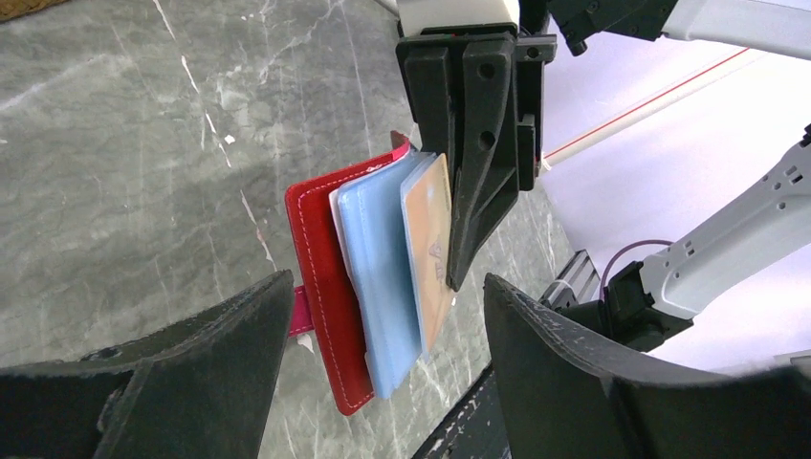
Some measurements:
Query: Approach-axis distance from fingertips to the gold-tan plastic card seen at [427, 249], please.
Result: 33 mm
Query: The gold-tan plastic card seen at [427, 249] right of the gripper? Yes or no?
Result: yes
